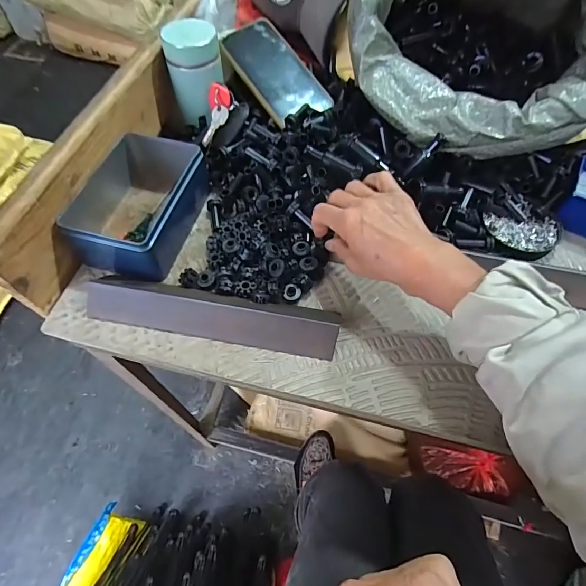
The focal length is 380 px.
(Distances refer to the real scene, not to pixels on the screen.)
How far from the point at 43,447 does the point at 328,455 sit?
2.753 feet

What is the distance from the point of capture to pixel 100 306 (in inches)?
14.70

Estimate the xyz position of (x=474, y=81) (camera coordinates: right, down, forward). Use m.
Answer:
(0.236, -0.275, 0.499)

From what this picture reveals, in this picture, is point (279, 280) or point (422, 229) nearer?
point (422, 229)

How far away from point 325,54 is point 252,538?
94.1 cm

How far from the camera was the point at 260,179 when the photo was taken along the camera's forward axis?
0.443 metres

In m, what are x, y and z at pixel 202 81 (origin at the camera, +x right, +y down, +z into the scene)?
(-0.112, -0.262, 0.476)

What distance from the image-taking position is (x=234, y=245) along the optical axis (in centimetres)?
39.8

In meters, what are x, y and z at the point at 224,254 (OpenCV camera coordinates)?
(-0.071, -0.040, 0.400)

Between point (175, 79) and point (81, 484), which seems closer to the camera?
point (175, 79)

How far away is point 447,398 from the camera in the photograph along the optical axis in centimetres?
33.9

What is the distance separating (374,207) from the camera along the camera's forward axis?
33.3cm

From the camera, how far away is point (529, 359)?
0.245 meters

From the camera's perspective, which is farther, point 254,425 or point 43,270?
point 254,425

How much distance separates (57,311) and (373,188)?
0.332 m

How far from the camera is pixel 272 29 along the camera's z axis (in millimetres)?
508

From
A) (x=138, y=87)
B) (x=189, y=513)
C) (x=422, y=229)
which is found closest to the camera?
(x=422, y=229)

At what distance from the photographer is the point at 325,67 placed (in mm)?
512

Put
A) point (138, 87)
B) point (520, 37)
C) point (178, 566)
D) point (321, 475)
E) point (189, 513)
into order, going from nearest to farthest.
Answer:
point (138, 87) → point (321, 475) → point (520, 37) → point (178, 566) → point (189, 513)

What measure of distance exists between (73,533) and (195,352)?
3.219 feet

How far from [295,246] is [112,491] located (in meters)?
0.997

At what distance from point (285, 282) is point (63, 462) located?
1068mm

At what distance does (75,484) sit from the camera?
105.4cm
